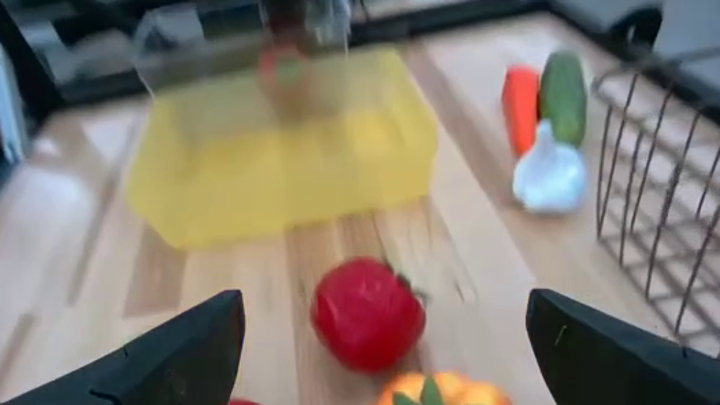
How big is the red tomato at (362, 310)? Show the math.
True size ≈ 6.4 cm
Endpoints: (326, 274), (405, 354)
Apparent size = √((405 - 326)² + (354 - 274)²) = 112 px
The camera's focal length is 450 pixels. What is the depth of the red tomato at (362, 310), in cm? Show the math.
Depth = focal length · true size / apparent size = 450 · 6.4 / 112 = 25.7 cm
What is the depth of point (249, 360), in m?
0.292
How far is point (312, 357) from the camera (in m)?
0.288
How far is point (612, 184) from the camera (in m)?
0.365
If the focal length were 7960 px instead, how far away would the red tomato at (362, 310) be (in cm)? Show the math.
Depth = focal length · true size / apparent size = 7960 · 6.4 / 112 = 454.9 cm
